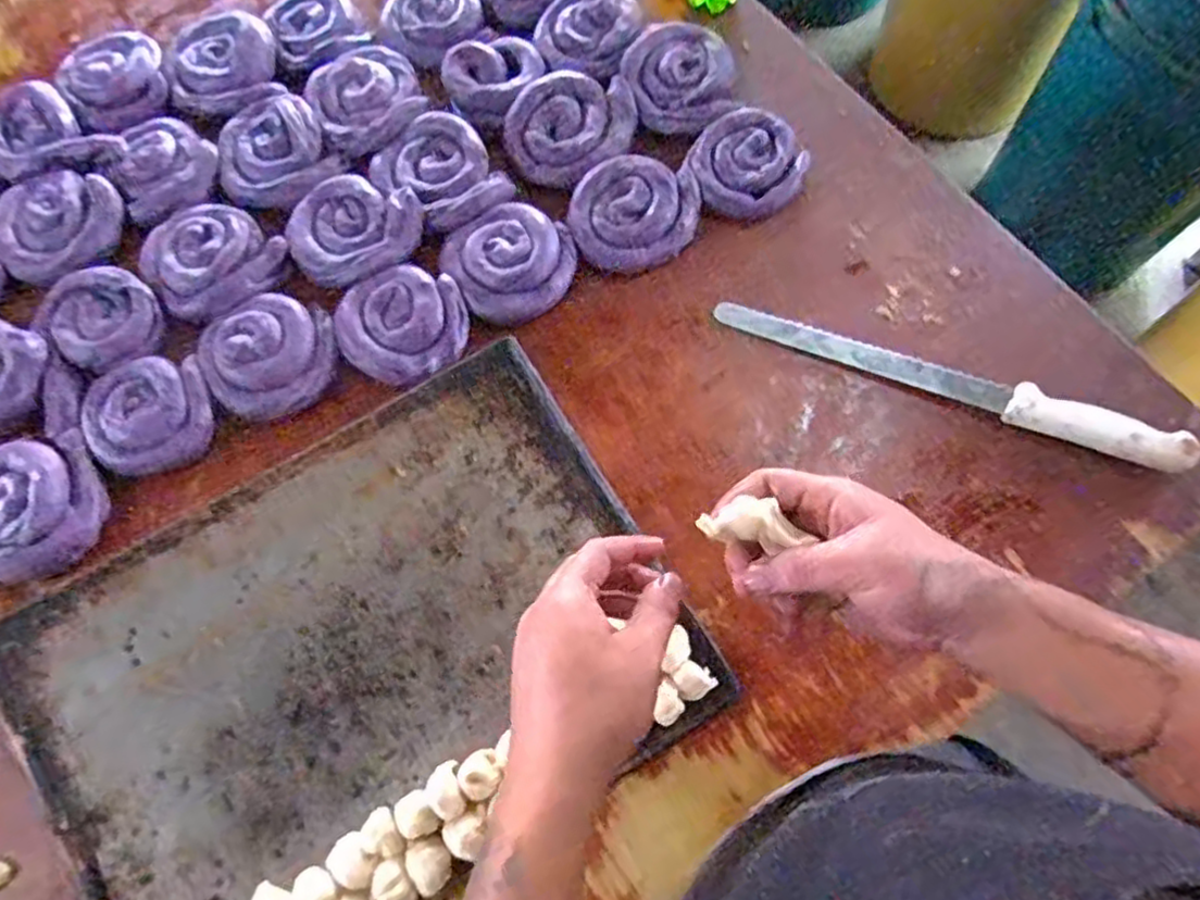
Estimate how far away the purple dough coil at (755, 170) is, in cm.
70.2
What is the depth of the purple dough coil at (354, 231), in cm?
67.0
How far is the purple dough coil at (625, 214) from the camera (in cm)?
68.3
